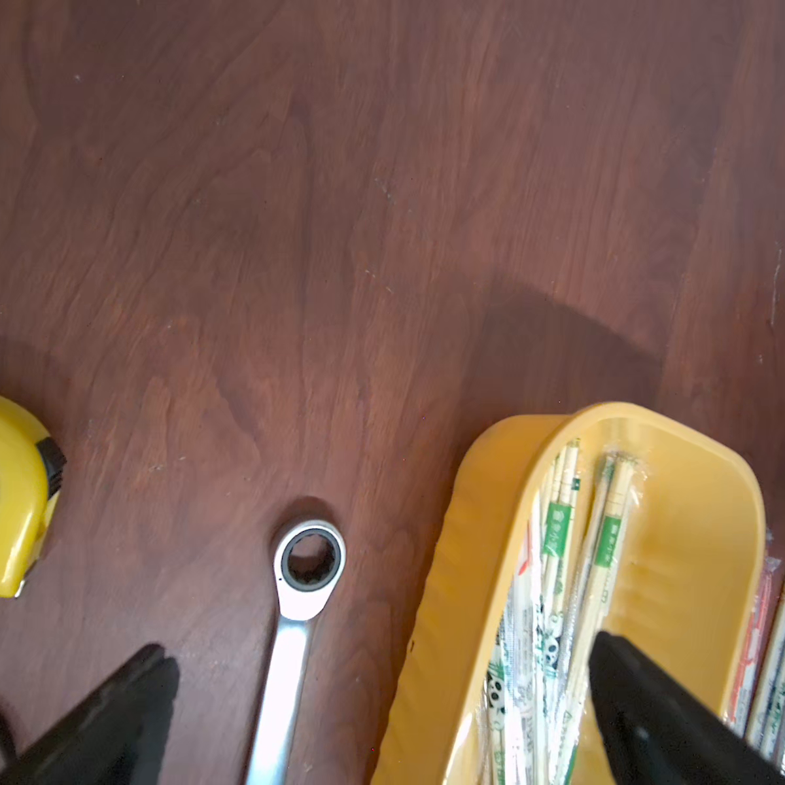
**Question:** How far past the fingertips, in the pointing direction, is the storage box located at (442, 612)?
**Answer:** 0.072 m

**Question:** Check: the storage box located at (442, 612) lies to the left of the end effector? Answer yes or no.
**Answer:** No

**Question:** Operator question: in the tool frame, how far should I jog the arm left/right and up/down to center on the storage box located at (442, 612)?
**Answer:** Right by 0.023 m and down by 0.081 m

